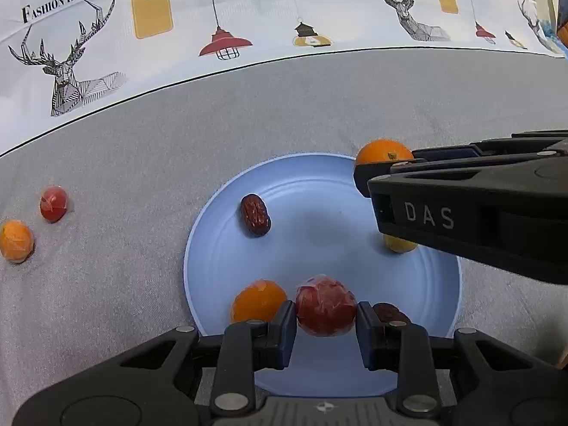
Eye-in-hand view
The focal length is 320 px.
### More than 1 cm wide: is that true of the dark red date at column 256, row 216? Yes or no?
Yes.

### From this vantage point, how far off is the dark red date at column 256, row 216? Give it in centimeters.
24.2 cm.

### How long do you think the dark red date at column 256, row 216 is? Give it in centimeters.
3.5 cm.

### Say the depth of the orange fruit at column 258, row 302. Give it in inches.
7.6 in.

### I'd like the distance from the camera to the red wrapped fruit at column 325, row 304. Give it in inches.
5.8 in.

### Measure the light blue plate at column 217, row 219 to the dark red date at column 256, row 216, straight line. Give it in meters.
0.031 m.

